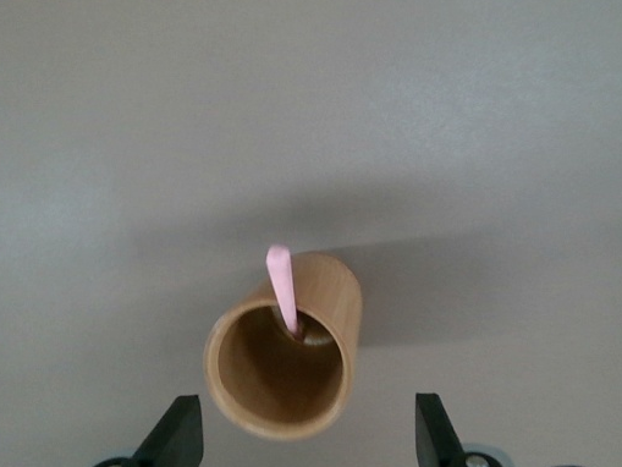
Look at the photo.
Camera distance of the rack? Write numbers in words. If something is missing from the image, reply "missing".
missing
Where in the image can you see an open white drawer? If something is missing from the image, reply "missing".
missing
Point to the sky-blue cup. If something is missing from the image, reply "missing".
missing
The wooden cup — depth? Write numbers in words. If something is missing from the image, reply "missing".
three hundred forty-nine millimetres
